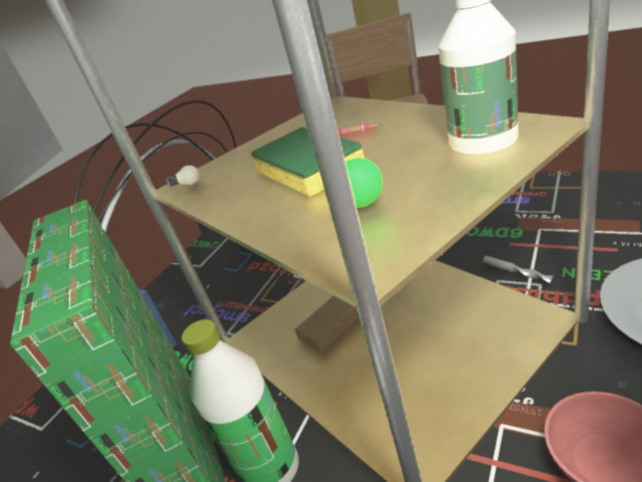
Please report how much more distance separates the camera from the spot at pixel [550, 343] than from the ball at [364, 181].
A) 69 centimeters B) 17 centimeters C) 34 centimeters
B)
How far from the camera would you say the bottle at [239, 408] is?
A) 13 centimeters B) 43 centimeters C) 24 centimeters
B)
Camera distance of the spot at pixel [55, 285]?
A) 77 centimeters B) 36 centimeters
B)
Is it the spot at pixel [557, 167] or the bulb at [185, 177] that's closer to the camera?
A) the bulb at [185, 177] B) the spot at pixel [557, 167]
A)
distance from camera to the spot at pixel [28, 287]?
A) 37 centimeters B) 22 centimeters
A)
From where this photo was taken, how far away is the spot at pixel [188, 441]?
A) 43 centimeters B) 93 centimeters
A)
